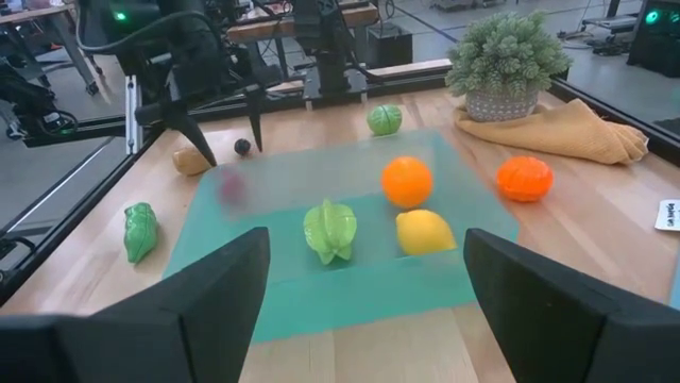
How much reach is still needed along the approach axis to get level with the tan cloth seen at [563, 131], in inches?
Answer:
12.7 in
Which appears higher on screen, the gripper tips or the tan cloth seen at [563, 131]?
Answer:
the tan cloth seen at [563, 131]
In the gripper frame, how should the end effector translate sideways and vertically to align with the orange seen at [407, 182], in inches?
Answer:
right by 2.3 in, then down by 2.4 in
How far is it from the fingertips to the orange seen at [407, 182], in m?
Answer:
0.249 m
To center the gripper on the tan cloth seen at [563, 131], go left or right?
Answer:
right
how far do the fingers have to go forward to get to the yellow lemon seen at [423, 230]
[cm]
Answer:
16.8 cm
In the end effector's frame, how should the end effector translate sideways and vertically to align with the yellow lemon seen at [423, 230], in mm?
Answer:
right by 61 mm, then down by 80 mm
